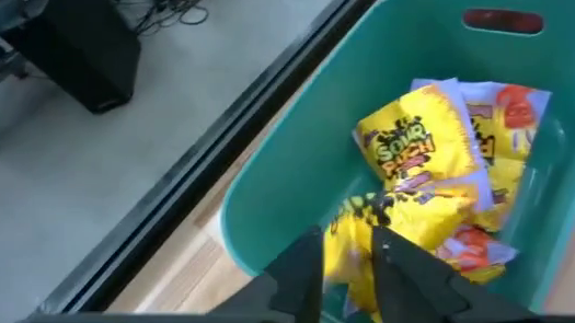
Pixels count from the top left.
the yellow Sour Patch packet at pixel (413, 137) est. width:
59 mm
